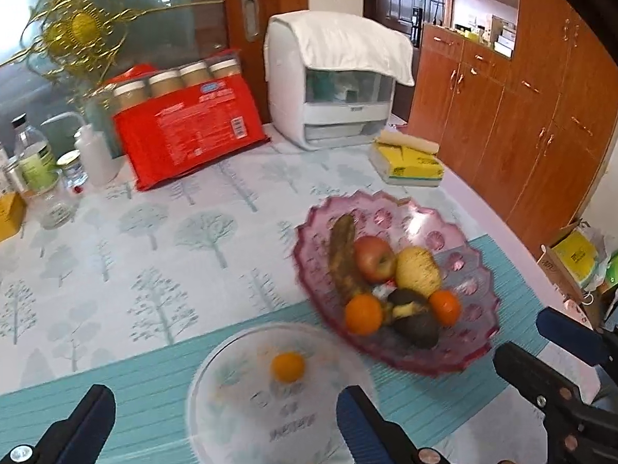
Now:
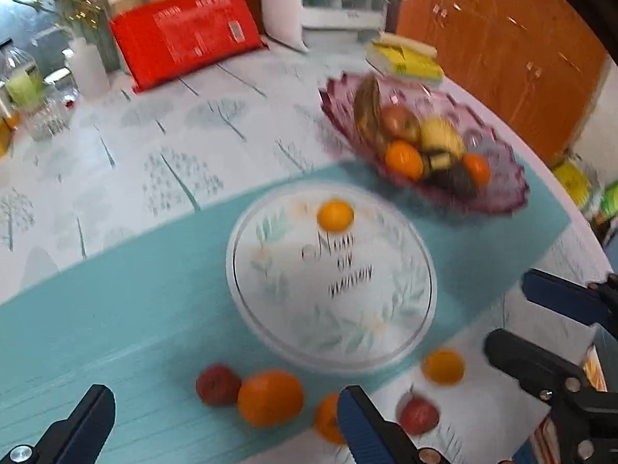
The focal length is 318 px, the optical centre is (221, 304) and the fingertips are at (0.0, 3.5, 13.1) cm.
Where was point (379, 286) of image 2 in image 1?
[316, 434]
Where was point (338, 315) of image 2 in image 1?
[273, 457]
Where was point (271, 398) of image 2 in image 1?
out of view
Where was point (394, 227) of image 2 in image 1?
[347, 374]
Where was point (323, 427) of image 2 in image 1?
out of view
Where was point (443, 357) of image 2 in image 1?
out of view
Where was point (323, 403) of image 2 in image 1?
out of view
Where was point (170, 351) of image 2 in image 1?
out of view
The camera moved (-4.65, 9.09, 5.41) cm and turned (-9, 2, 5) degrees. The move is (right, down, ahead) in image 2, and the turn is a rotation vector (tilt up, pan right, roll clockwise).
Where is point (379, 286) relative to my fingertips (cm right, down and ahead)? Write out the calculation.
In image 1: (316, 434)
Lens distortion: too large to triangulate
Depth ≈ 26.1 cm
Right of the camera ≈ 14.2 cm
Down from the camera ≈ -1.6 cm
From the fingertips = (right, down, depth) − fingertips = (14.2, -1.6, 26.1) − (0.0, 3.5, 13.1) = (14.2, -5.1, 13.0) cm
Is that point where the fingertips would close? no
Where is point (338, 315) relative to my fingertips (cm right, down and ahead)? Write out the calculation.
In image 1: (273, 457)
Lens distortion: too large to triangulate
Depth ≈ 25.4 cm
Right of the camera ≈ 9.7 cm
Down from the camera ≈ 0.9 cm
From the fingertips = (right, down, depth) − fingertips = (9.7, 0.9, 25.4) − (0.0, 3.5, 13.1) = (9.7, -2.6, 12.3) cm
Is that point where the fingertips would close? no
